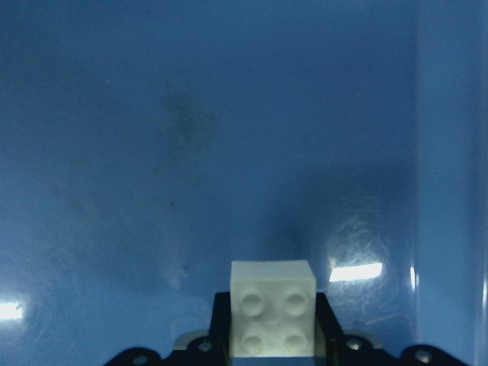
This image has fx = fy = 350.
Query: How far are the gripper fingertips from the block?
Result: about 2.8 centimetres
